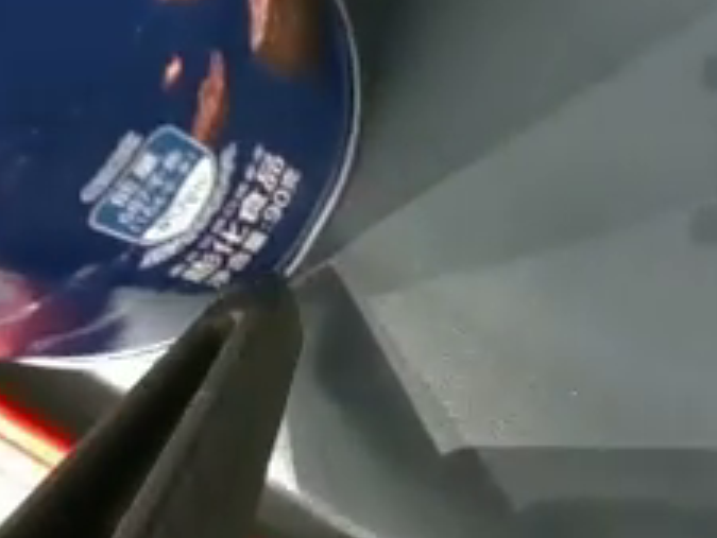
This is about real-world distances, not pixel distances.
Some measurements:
(1) Tell me how far it is between the point at (x=192, y=491) and the point at (x=648, y=297). Round it. Reply in plain English.
Solution: As the crow flies, the point at (x=192, y=491) to the point at (x=648, y=297) is 6 centimeters.
(2) dist the point at (x=320, y=119) to the point at (x=603, y=402)? Round it. Reply in plain English.
Solution: The point at (x=320, y=119) and the point at (x=603, y=402) are 5 centimeters apart.
(3) Guess how far the point at (x=320, y=119) is from the lens. Round it. Reply in plain English.
Solution: Relative to the camera, the point at (x=320, y=119) sits at a depth of 13 centimeters.
(4) depth from camera for the point at (x=307, y=113)
Round it. Reply in plain English.
Solution: The distance from the camera to the point at (x=307, y=113) is 12 centimeters.
(5) If you stretched a string from the point at (x=154, y=68) straight to the point at (x=20, y=240), how long would it be? Round it. Reply in plain English.
Solution: The distance of the point at (x=154, y=68) from the point at (x=20, y=240) is about 2 centimeters.
(6) Estimate the camera's range to the point at (x=192, y=491). Round it. Reply in plain English.
Solution: The distance between the lens and the point at (x=192, y=491) is 10 centimeters.
(7) Check which of the point at (x=603, y=402) and the point at (x=20, y=240) is farther from the camera. Reply in plain English.
Solution: As for the point at (x=603, y=402) and the point at (x=20, y=240), the farther away is the point at (x=603, y=402).
(8) Tell me the distance from the viewpoint to the point at (x=154, y=68). Round it. Reply in plain English.
Solution: Along the camera's viewing axis, the point at (x=154, y=68) is 9 centimeters out.
